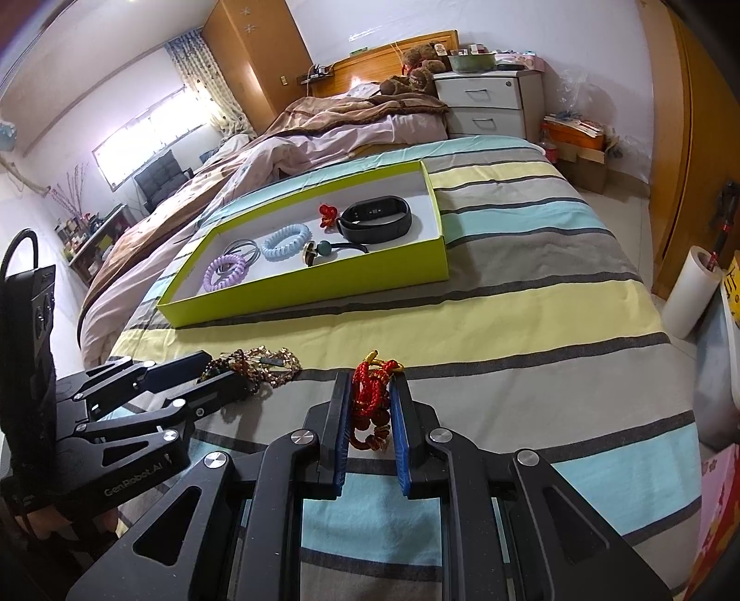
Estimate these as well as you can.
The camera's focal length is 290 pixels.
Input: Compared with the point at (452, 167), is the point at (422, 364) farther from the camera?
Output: nope
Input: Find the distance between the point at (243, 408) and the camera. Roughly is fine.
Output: 0.17m
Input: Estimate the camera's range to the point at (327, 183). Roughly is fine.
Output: 0.29m
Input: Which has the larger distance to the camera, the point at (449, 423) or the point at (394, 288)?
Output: the point at (394, 288)
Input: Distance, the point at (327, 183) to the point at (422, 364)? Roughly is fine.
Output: 0.23m
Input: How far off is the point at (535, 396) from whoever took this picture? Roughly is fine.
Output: 0.12m
